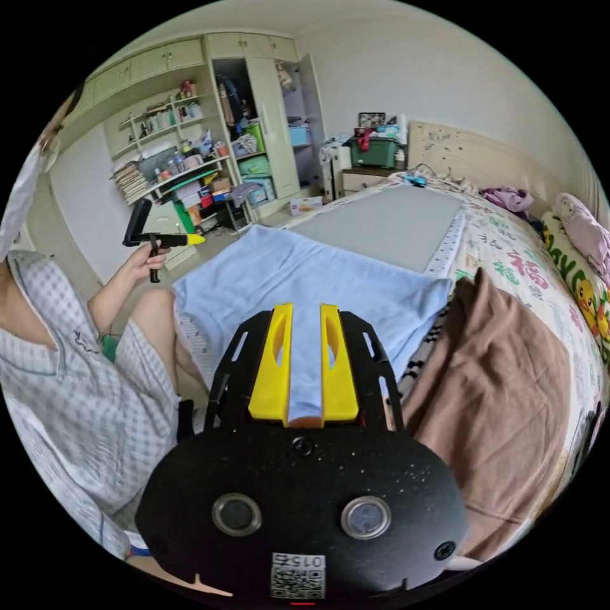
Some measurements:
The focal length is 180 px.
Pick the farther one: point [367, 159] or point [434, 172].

point [367, 159]

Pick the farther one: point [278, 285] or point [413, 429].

point [278, 285]

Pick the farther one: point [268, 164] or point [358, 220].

point [268, 164]

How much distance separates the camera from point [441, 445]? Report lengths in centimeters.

~14.2 cm

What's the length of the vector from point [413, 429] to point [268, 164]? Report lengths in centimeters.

~289.1 cm

